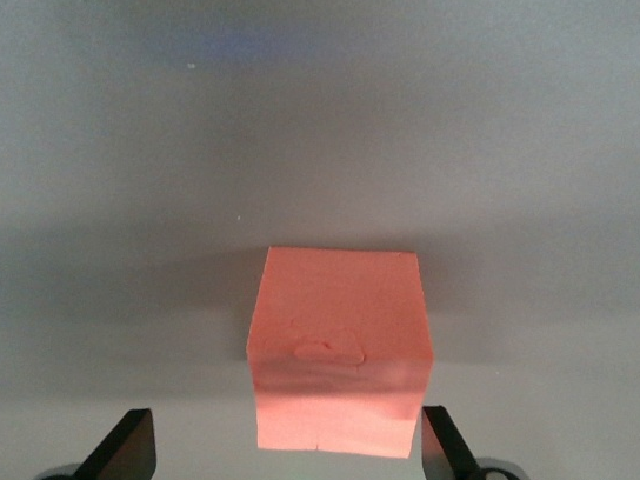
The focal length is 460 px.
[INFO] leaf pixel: not in this picture
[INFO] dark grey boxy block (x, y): no dark grey boxy block in this image
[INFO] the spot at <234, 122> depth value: 16.3 centimetres
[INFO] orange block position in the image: <339, 346>
